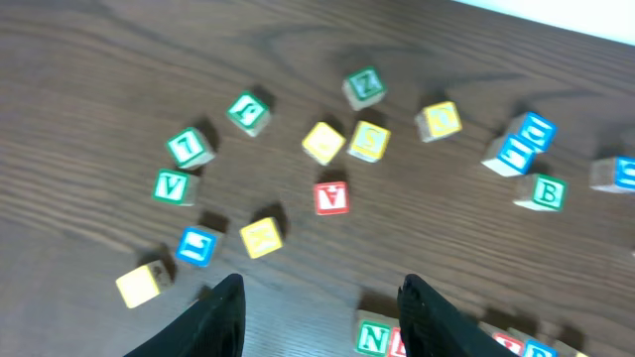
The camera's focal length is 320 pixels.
gripper left or right of the yellow-edged cube at (369, 143)?

left

Can you tell me if the yellow-edged cube at (369, 143) is right or left of the blue cube at (199, 244) in this shot?

right

For reaching the blue cube at (199, 244), does the yellow-edged cube at (369, 143) go up or down in the picture?

down

Would you say the yellow-topped cube at (261, 233) is to the right of my fingertips?

No

Which side should the green block at (248, 112) be moved toward, right or left in this photo, to come in line with the gripper?

right

The green block at (248, 112) is the goal: which vertical direction on screen gets the blue cube at (199, 244) there?

up

Given the yellow-topped cube at (261, 233), is the yellow-edged cube at (369, 143) down or up from it in the picture?

up

